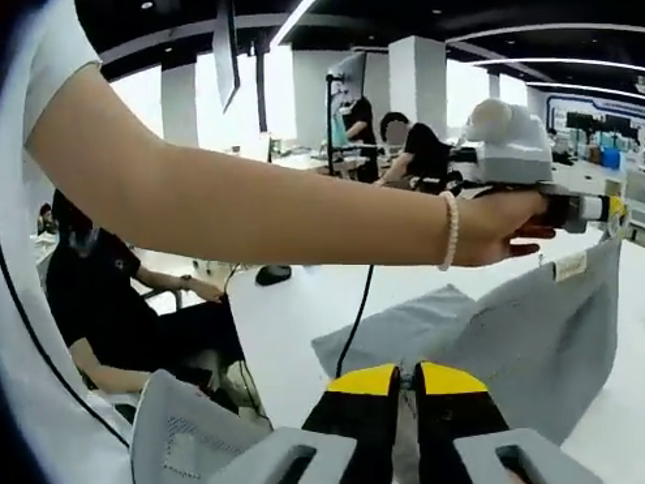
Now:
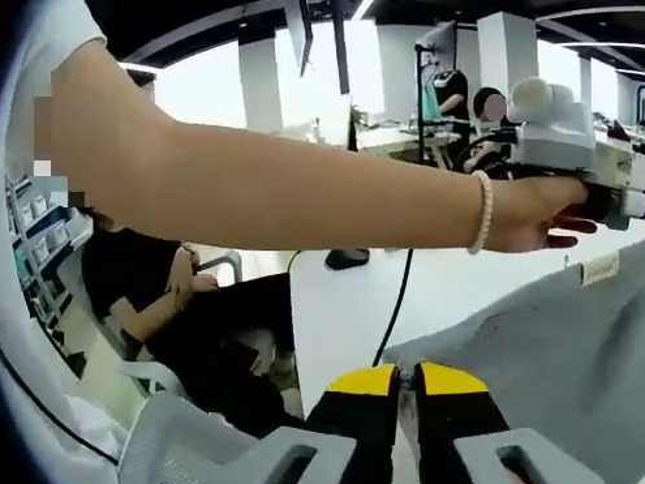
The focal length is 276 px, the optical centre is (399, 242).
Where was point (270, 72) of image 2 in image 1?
[188, 98]
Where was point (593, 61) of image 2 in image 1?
[502, 77]
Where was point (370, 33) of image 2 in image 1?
[286, 58]
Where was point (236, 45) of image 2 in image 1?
[159, 70]
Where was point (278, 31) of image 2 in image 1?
[199, 57]
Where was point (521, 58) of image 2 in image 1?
[430, 79]
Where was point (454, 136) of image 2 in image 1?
[362, 159]
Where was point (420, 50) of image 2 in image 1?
[331, 80]
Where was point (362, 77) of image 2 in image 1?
[276, 104]
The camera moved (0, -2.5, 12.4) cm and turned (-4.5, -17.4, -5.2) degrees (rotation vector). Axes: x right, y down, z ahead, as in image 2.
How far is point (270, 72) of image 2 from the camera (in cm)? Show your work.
Match in image 1: (188, 98)
Lens distortion: too large to triangulate
Estimated depth ≈ 368.7 cm
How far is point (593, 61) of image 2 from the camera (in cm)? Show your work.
Match in image 1: (502, 77)
Lens distortion: too large to triangulate
Estimated depth ≈ 388.2 cm
